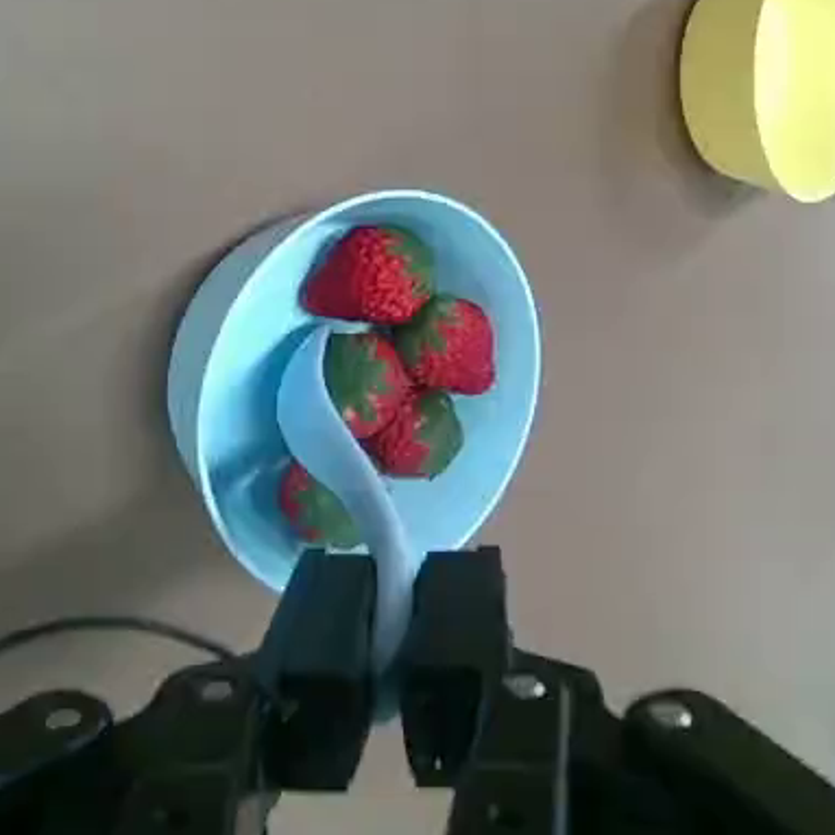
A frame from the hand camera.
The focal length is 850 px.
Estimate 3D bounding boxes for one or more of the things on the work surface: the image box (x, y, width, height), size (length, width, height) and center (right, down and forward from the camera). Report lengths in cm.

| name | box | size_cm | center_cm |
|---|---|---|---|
| light blue bowl | [168, 190, 373, 401] | [11.7, 11.0, 4.9] | [-2.2, -1.3, 25.7] |

